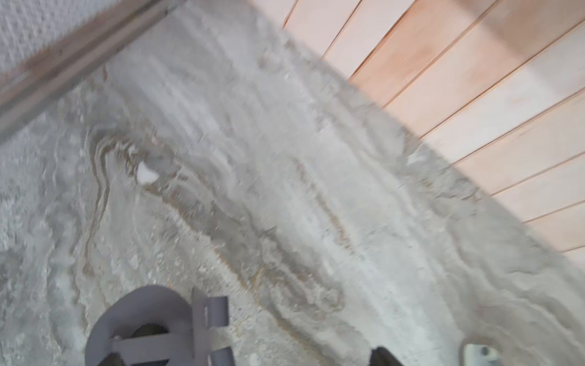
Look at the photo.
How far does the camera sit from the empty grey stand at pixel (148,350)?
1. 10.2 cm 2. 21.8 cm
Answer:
2. 21.8 cm
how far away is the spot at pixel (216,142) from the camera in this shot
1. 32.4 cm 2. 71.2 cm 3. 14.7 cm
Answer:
1. 32.4 cm
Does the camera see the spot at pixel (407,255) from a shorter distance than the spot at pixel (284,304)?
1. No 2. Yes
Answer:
1. No
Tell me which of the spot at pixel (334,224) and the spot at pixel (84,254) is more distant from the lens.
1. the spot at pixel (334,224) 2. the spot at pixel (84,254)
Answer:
1. the spot at pixel (334,224)
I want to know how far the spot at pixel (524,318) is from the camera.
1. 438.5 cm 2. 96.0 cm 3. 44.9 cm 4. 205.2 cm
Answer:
3. 44.9 cm
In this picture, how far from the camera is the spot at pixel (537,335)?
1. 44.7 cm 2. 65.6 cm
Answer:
1. 44.7 cm
